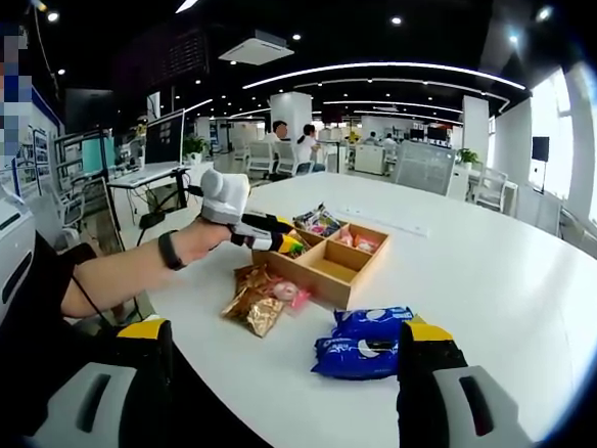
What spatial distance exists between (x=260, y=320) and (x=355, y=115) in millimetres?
6347

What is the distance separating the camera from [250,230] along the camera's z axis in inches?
13.17

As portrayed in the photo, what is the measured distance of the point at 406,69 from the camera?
341.9 cm

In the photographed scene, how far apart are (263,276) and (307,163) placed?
318.1 cm

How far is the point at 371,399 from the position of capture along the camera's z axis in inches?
6.44

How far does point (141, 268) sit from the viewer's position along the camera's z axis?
0.898 ft

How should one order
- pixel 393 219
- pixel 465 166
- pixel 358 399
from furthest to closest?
pixel 465 166 > pixel 393 219 > pixel 358 399

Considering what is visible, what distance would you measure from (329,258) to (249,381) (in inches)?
10.72

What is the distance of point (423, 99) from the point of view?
4.744 metres

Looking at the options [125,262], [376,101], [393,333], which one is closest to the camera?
[393,333]

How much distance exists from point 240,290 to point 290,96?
565.4 centimetres

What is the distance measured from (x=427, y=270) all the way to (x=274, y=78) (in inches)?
211.20

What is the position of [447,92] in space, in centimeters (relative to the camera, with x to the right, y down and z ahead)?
(400.8, -345.7, 387.7)

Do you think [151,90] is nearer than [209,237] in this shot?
No

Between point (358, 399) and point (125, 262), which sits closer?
point (358, 399)

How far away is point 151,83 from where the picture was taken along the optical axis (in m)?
0.612

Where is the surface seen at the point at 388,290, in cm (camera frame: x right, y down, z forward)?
(15.6, 11.4, 33.4)

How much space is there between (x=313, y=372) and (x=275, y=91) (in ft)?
20.801

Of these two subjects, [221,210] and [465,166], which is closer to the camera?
[221,210]

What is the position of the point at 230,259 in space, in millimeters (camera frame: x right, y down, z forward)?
(-139, 73, 423)

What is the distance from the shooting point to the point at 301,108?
513.4 centimetres

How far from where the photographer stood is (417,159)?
1.265 metres

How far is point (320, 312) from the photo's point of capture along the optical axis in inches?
11.65
